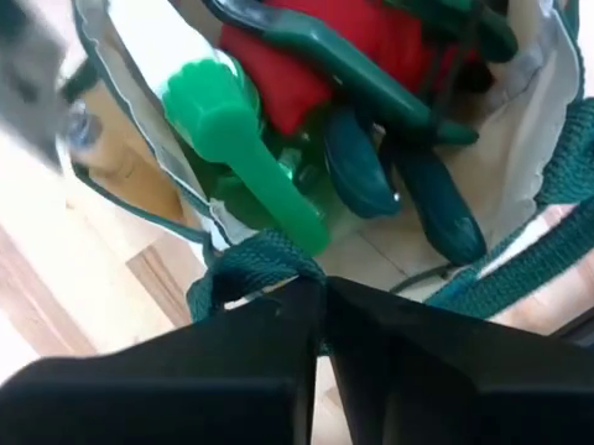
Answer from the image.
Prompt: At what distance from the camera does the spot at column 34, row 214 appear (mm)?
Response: 257 millimeters

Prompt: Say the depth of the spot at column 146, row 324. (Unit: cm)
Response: 27.3 centimeters

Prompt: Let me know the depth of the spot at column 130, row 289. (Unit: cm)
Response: 26.9 centimeters

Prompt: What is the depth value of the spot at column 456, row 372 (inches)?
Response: 1.7 inches

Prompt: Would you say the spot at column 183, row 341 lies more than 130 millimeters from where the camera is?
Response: no

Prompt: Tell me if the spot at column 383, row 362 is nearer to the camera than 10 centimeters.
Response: yes

